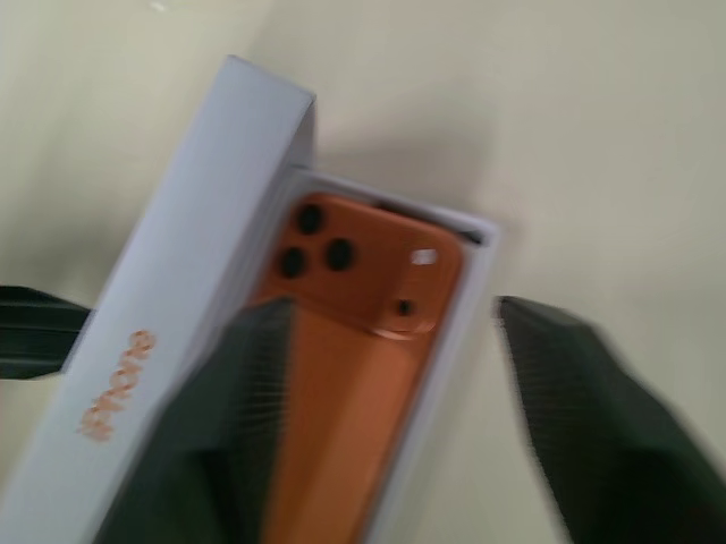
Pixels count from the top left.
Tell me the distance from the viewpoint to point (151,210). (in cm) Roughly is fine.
13 centimetres
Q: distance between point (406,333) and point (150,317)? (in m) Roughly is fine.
0.08 metres
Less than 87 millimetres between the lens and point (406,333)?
no
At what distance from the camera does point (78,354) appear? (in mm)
125 millimetres
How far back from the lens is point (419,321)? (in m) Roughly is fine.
0.15 metres
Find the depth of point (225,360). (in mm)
70 millimetres
